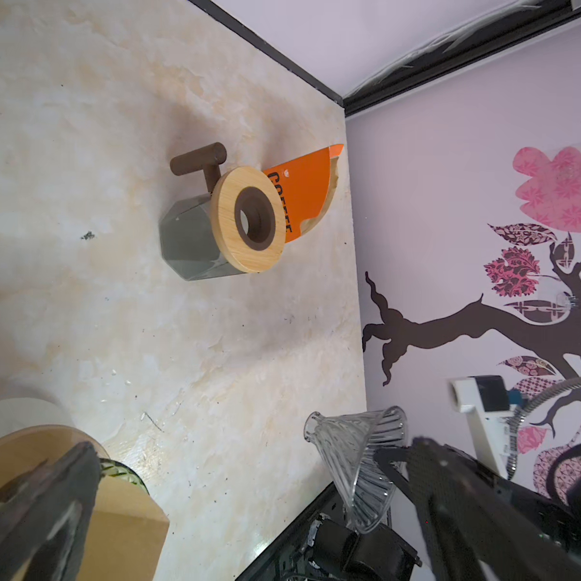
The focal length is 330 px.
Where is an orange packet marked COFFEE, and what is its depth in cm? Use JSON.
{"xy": [303, 178], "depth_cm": 46.5}
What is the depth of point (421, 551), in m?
0.73
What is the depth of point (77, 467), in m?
0.08
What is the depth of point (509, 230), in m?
0.60
